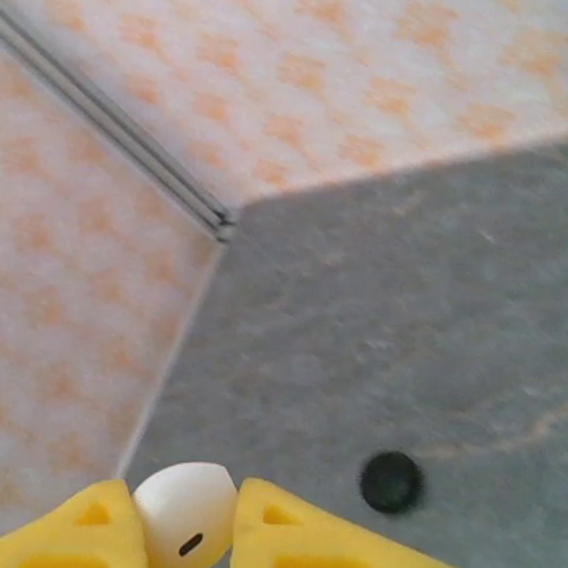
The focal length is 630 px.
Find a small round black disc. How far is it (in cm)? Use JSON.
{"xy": [390, 478], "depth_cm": 49.4}
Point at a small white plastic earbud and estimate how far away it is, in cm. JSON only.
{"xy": [185, 502], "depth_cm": 8.7}
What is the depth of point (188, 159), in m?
0.889
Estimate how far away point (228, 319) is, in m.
0.779
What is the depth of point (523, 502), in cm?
43.6
